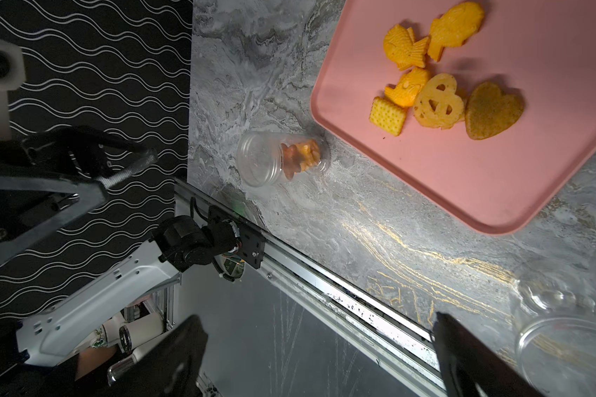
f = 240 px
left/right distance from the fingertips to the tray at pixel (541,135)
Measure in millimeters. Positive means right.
209
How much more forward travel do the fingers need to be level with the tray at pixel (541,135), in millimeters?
164
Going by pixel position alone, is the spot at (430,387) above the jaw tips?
no
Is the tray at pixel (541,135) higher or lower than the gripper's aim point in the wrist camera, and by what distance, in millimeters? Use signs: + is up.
36
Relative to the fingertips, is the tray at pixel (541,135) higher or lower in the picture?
higher
